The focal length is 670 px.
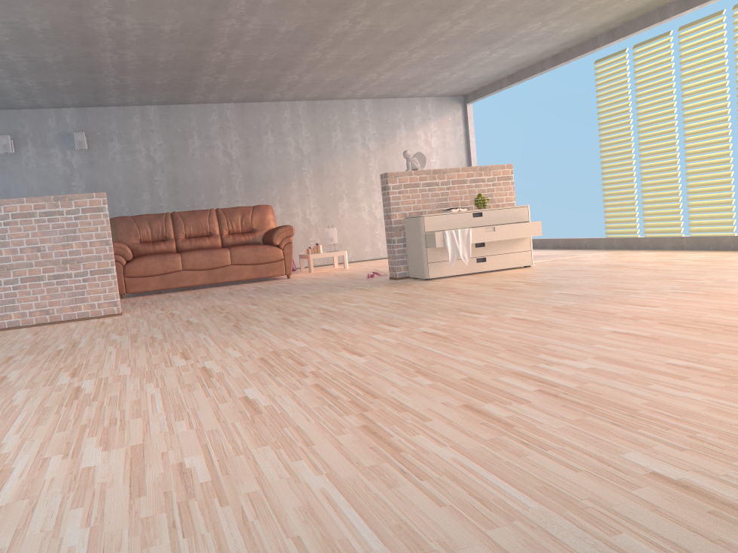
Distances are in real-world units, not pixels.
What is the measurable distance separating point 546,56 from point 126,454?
26.1 feet

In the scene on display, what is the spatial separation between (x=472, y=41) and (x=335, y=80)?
2.07 meters

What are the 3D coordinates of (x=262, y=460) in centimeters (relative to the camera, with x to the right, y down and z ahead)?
(-28, 48, 173)

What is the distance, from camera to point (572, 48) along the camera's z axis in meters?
8.09

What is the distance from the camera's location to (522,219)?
21.3ft

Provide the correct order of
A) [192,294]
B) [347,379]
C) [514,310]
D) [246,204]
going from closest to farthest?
[347,379], [514,310], [192,294], [246,204]

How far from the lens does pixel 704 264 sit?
17.5 feet

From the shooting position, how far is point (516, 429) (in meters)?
1.78

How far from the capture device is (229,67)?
7.51 meters

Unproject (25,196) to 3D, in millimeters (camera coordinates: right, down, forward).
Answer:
(-4475, -1042, 8723)

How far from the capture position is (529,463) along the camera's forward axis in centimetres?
154

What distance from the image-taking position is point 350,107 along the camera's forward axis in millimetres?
10139

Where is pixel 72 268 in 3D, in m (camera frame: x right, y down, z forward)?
(-2.48, -0.07, 5.59)

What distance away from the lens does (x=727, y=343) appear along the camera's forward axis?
253 centimetres

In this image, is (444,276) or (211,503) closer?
(211,503)

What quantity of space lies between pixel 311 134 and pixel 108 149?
2.83m

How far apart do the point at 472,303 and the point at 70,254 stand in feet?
11.2

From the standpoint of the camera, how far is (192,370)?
3.01 metres

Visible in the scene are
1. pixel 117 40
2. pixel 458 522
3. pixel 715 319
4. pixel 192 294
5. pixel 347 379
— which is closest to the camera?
pixel 458 522

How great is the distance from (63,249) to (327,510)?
16.1 ft

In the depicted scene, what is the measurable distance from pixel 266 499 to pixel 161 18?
17.0 feet

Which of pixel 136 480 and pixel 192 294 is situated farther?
pixel 192 294

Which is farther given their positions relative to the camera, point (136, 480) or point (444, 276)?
point (444, 276)
